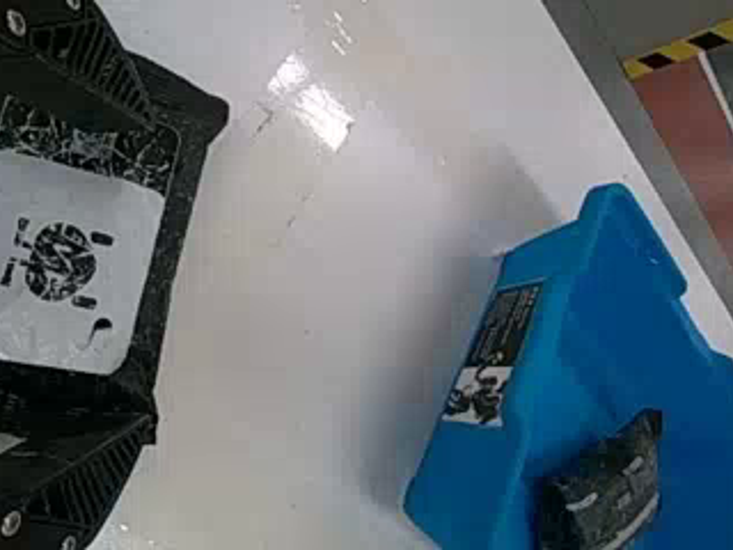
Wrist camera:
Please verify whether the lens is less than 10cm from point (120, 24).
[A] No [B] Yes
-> [A]
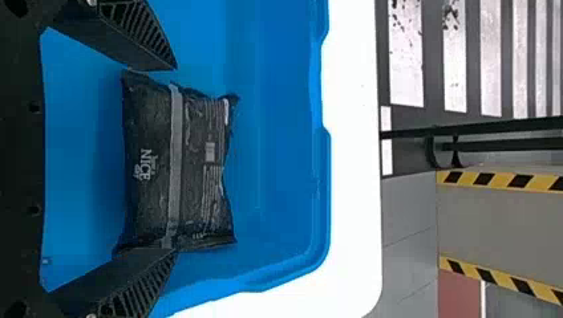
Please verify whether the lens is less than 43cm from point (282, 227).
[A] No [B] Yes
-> [B]
